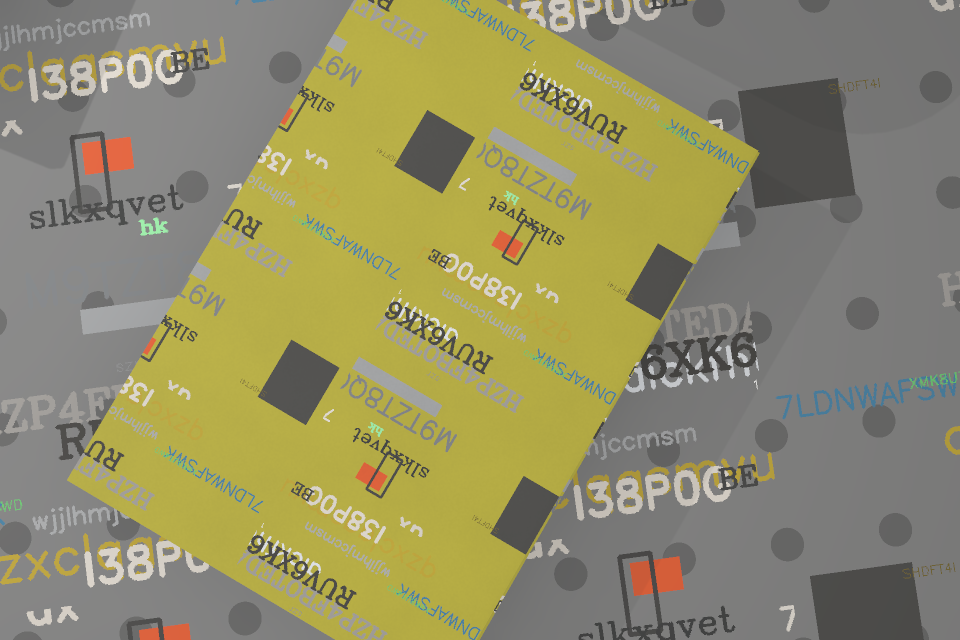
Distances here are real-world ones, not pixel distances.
The vector from point column 734, row 203 to point column 773, row 198 has a length of 14 mm.
Going straight from point column 552, row 422 to point column 470, row 393 covers 28 mm.
The z-distance from the camera to point column 552, row 422 is 232 mm.
Relative to the camera, point column 465, row 264 sits at a depth of 233 mm.
distance from point column 958, row 105 to point column 465, row 264 is roughly 184 mm
In camera coordinates, point column 470, row 393 has a depth of 232 mm.
Point column 958, row 105 is at a depth of 256 mm.
Along the camera's viewing axis, point column 773, row 198 is 255 mm out.
